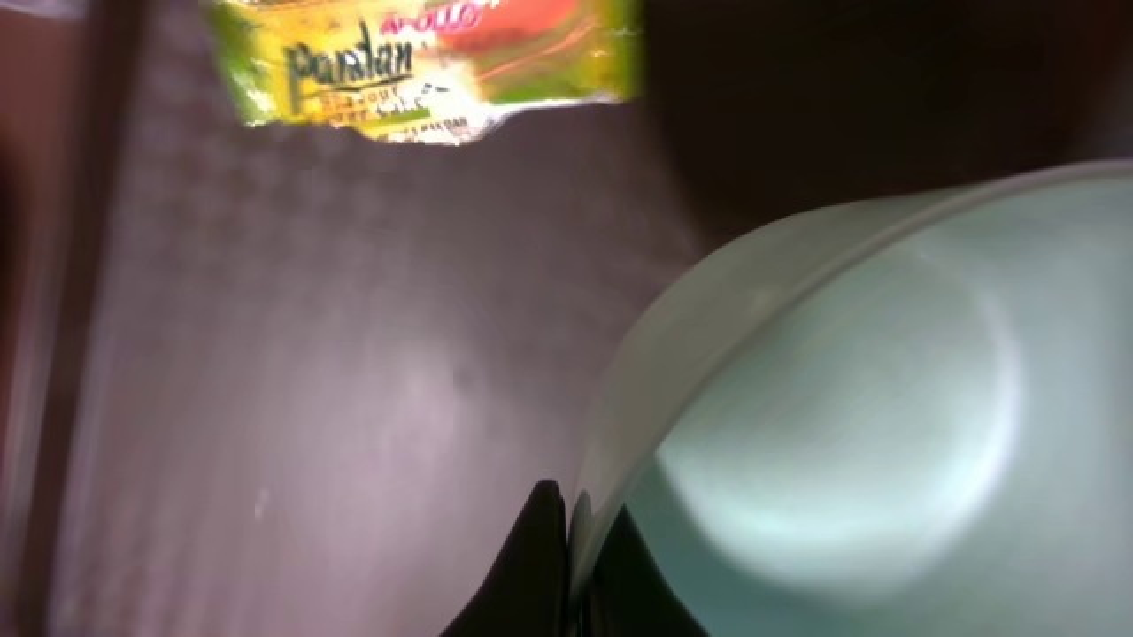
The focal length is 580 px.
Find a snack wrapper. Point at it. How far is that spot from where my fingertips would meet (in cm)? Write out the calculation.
Where the fingertips would meet: at (560, 527), depth: about 9.5 cm
Snack wrapper: at (399, 69), depth: about 18.5 cm
Forward = object depth - fingertip depth = 18.5 - 9.5 = 9.0 cm
Right of the fingertips: about -5.2 cm
Down from the fingertips: about -11.5 cm
Total distance = sqrt(forward^2 + right^2 + down^2) = sqrt(9.0^2 + (-5.2)^2 + (-11.5)^2) = 15.5 cm
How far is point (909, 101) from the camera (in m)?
0.201
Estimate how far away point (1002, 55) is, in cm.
19.8
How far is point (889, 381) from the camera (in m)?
0.132
